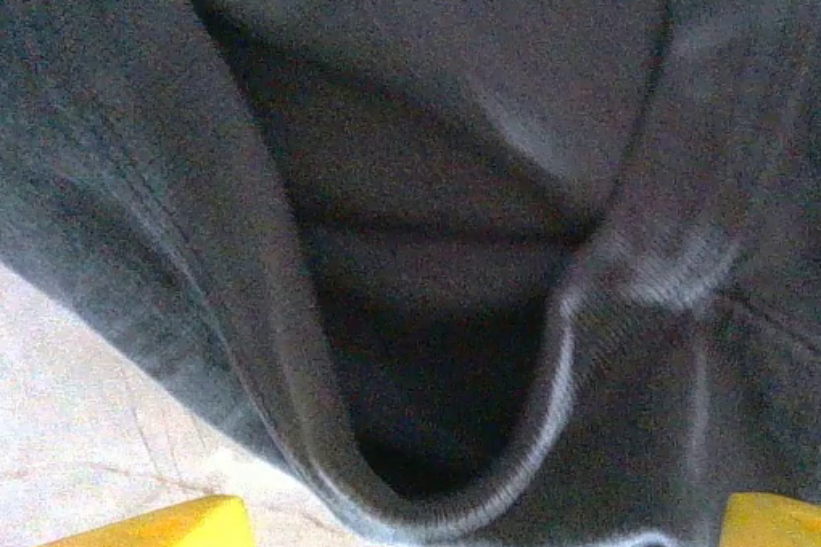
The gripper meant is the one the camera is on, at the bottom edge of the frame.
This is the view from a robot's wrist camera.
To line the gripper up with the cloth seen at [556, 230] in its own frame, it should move 0.012 m to the right and 0.034 m up.
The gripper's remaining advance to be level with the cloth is 0.035 m.
